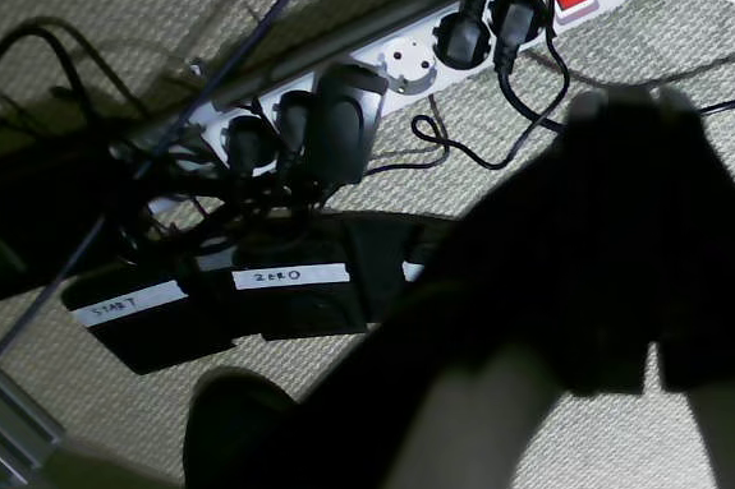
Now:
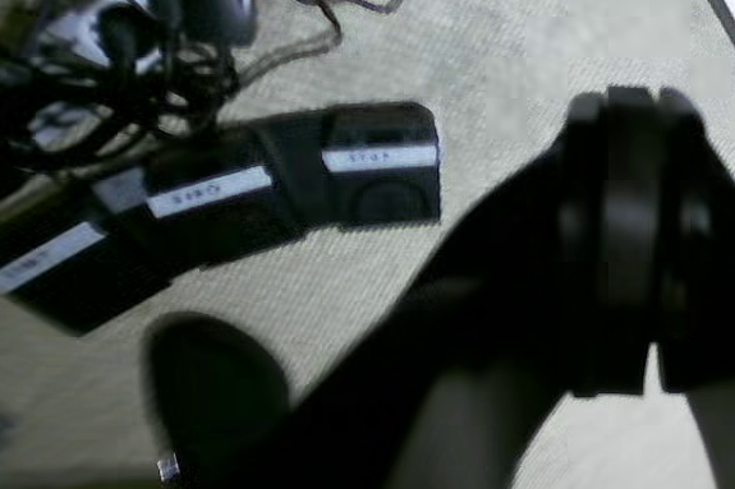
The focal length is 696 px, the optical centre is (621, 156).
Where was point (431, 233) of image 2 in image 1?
hidden
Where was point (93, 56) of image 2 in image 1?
[218, 152]
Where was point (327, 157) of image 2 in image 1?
[407, 267]
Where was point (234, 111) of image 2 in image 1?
[333, 202]
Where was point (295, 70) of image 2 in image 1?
[401, 178]
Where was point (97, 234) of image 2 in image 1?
[182, 292]
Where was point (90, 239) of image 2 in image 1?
[174, 295]
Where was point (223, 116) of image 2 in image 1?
[321, 205]
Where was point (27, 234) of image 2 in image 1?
[119, 279]
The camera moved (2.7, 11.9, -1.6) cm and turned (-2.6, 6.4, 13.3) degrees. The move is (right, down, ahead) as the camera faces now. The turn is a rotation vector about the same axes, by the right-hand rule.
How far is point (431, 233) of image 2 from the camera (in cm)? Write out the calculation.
In image 1: hidden, so can't triangulate
Estimated depth ~ 70.3 cm
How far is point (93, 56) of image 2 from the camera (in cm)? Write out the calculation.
In image 1: (218, 152)
Lens distortion: small
Corrected for the turn = (218, 152) rotated by (2.6, -6.4, -13.3) degrees = (115, 228)
Disparity in y = 228 - 56 = 172 px
Pixels from centre = 228 - 156 = 72 px
Depth = (focal length * move down - pixels from centre * move ahead) / disparity = (696 * 11.9 - 72 * (-1.6)) / 172 = (8282.4 - (-115.2)) / 172 = 8397.6 / 172 = 48.8 cm
